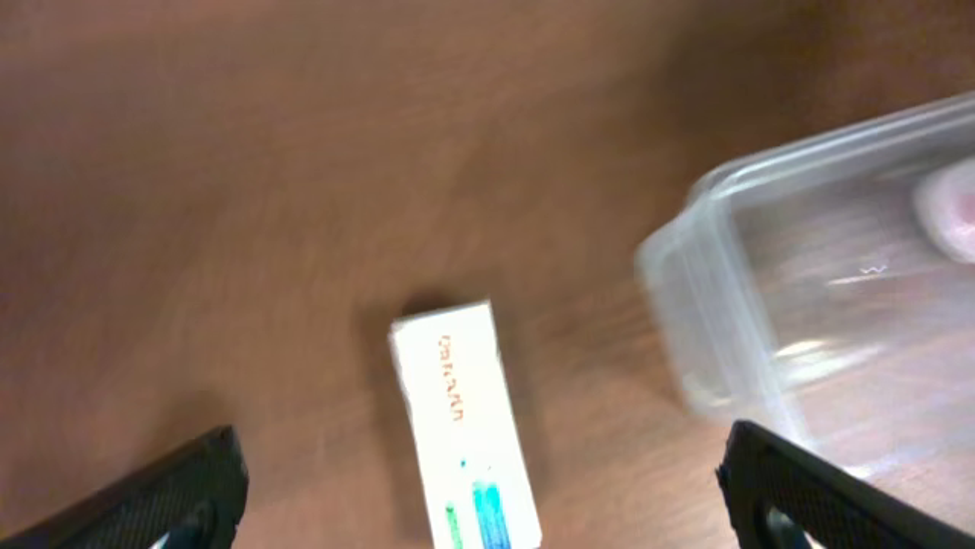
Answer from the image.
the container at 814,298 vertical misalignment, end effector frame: 7 centimetres down
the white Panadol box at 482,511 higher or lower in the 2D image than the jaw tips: lower
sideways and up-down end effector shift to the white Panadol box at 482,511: 0 centimetres left / 13 centimetres down
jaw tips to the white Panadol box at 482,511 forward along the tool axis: 9 centimetres
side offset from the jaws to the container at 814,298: 20 centimetres right
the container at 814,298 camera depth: 30 centimetres
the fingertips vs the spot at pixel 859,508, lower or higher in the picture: higher
